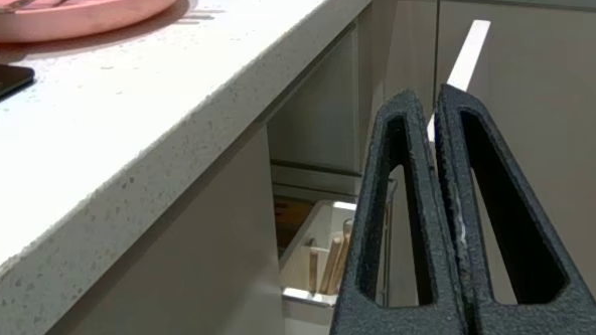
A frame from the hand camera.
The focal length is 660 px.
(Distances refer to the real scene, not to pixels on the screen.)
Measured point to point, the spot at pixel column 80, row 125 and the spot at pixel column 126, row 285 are 83 mm apart.
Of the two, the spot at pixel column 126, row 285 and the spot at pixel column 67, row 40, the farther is the spot at pixel column 67, row 40.
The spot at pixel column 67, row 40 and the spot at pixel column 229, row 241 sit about 169 mm from each other.
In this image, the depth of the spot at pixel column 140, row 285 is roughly 358 mm.
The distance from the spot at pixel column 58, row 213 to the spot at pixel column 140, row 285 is 106 mm.
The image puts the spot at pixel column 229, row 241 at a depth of 462 mm.
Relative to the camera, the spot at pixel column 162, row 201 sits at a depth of 324 mm.
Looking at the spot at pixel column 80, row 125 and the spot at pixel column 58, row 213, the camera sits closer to the spot at pixel column 58, row 213.
